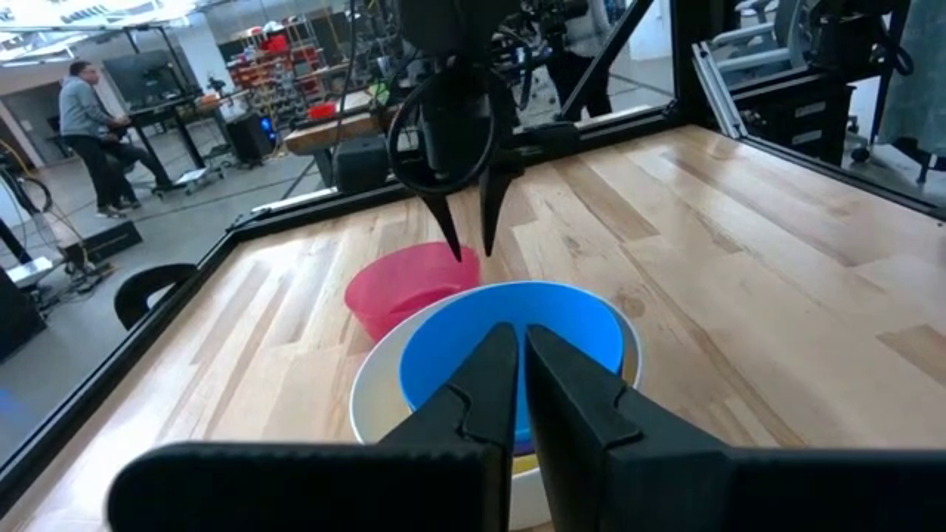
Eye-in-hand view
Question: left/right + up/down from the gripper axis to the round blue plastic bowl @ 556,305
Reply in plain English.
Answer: It's 0.038 m to the right and 0.064 m down in the gripper's frame.

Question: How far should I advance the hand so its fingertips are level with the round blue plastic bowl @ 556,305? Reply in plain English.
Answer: 0.171 m forward.

